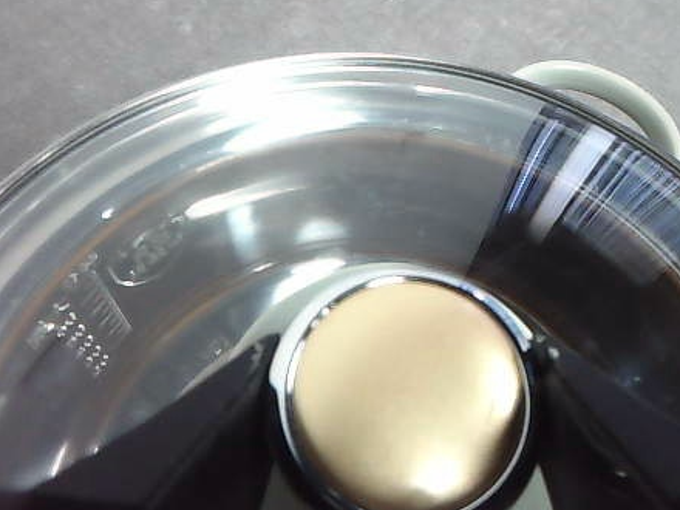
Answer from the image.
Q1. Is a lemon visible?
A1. no

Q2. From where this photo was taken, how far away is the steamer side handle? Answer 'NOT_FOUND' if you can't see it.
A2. 243 millimetres

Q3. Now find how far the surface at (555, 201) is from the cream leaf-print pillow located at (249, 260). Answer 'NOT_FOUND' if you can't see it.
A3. NOT_FOUND

